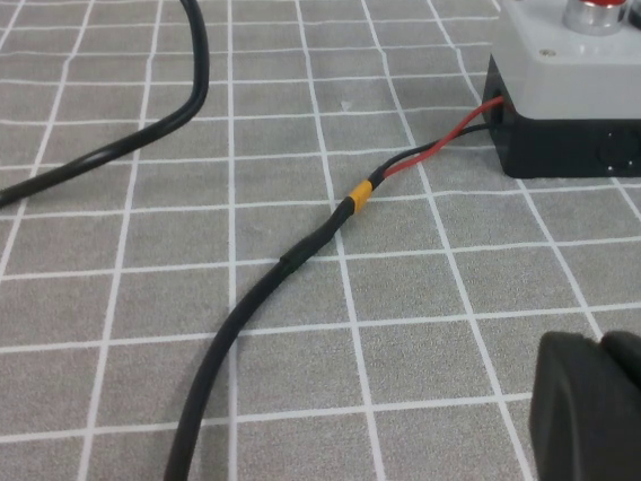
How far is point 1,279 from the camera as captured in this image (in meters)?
0.301

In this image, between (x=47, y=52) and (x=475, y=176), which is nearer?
(x=475, y=176)

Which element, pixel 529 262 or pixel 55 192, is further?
pixel 55 192

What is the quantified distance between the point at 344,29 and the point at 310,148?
14.5cm

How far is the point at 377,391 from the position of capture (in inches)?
10.10

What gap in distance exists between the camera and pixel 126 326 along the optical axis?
28.1 centimetres

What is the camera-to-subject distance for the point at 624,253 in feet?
1.023

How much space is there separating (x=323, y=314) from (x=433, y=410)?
62mm

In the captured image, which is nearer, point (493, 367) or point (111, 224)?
point (493, 367)

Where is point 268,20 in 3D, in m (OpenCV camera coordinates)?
(-0.037, -0.157, 0.489)

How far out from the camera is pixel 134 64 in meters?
0.442

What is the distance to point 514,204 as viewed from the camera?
33.7 centimetres

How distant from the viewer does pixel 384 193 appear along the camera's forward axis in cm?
34.4

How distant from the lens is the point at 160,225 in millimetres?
327

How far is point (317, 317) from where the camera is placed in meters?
0.283

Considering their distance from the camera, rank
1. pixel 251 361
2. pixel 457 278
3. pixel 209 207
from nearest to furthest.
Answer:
pixel 251 361 < pixel 457 278 < pixel 209 207

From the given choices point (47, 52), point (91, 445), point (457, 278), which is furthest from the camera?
point (47, 52)

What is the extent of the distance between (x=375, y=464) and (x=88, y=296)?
0.142 meters

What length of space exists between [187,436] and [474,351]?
11.4 centimetres

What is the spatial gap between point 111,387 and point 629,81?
26.1 cm

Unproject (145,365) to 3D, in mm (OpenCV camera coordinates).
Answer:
(-68, 48, 266)

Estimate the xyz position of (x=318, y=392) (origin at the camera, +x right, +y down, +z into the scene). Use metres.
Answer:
(-0.001, 0.057, 0.256)

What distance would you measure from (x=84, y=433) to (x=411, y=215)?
0.572 feet
